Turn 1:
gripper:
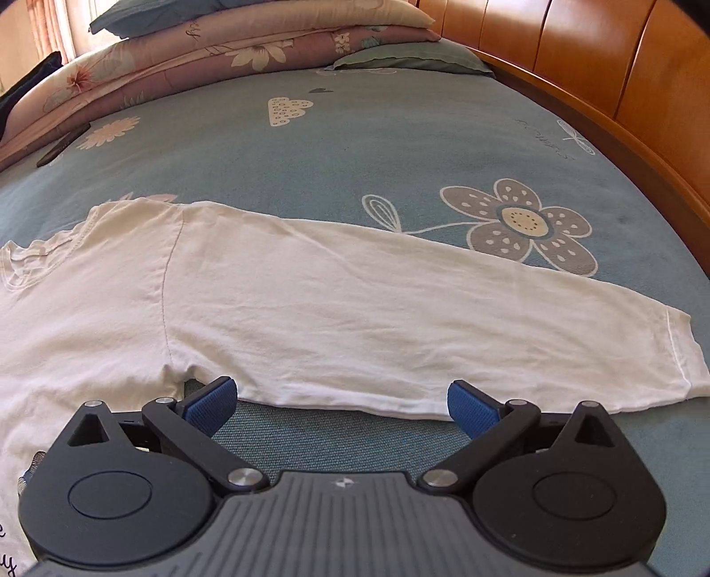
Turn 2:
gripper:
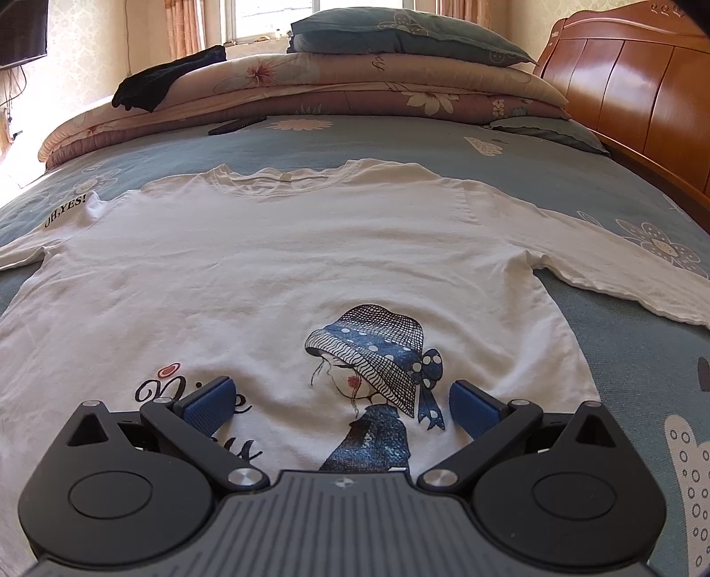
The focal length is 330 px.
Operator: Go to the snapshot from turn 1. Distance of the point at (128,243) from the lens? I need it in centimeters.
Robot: 25.3 cm.
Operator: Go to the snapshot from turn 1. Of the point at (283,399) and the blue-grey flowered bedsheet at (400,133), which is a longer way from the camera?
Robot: The blue-grey flowered bedsheet at (400,133).
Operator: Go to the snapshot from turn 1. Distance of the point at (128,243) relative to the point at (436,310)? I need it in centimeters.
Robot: 26.7 cm.
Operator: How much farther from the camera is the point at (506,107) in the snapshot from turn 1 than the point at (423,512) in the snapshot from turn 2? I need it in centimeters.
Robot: 43.2 cm.
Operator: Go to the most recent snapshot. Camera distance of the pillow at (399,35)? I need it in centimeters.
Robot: 65.3 cm.
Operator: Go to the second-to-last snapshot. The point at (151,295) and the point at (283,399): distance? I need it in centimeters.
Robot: 13.2 cm.
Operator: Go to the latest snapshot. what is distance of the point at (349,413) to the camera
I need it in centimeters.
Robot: 14.4 cm.
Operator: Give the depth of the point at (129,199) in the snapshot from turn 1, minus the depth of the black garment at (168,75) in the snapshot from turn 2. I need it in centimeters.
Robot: -40.7 cm.
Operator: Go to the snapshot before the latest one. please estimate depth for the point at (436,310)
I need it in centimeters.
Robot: 20.6 cm.
